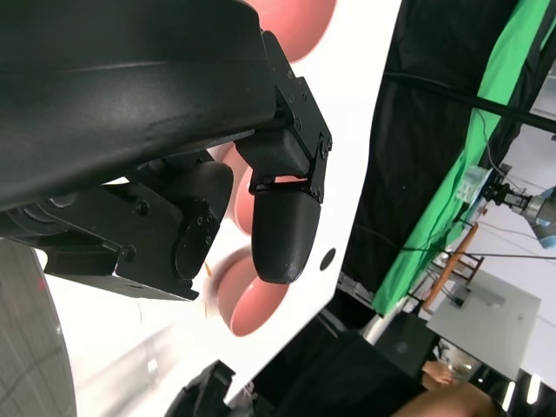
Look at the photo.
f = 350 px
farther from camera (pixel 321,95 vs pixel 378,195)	Pixel 378,195.
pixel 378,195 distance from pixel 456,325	74cm.
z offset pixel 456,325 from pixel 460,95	60cm.
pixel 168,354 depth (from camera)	45cm.
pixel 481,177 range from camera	100cm.
